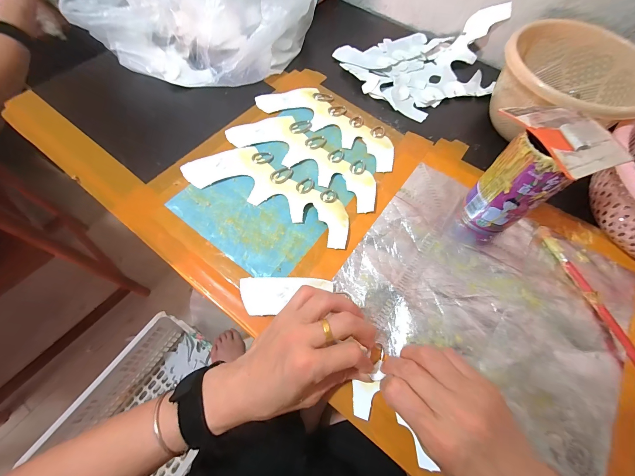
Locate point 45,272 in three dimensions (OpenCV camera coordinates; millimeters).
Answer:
(-946, 119, 966)

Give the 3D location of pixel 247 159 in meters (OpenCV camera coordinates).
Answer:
(-0.093, -0.105, 0.371)

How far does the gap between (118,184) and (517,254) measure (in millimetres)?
497

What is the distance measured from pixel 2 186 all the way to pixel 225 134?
0.903 metres

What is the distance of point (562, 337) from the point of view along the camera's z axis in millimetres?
294

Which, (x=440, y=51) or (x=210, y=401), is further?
(x=440, y=51)

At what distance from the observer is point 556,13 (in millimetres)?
406

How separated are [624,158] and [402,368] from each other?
267 mm

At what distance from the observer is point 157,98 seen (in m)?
0.435

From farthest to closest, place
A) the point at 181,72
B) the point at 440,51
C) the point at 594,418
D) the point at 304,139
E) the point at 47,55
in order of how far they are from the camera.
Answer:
the point at 47,55
the point at 440,51
the point at 181,72
the point at 304,139
the point at 594,418

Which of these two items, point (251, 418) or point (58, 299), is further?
point (58, 299)

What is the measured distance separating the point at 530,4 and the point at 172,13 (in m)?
0.543

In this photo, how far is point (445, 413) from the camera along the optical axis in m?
0.194

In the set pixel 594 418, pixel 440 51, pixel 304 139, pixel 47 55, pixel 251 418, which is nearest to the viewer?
pixel 251 418

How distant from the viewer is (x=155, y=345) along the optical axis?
843 millimetres

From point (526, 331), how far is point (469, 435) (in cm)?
16.2

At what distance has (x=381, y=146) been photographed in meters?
0.395

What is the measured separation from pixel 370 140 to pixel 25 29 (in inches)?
26.38

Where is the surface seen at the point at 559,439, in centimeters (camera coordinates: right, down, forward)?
(22.3, 18.6, 25.5)

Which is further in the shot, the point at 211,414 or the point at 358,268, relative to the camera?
the point at 358,268

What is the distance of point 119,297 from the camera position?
940 mm

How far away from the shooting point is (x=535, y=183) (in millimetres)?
263

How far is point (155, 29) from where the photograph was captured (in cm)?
44.5
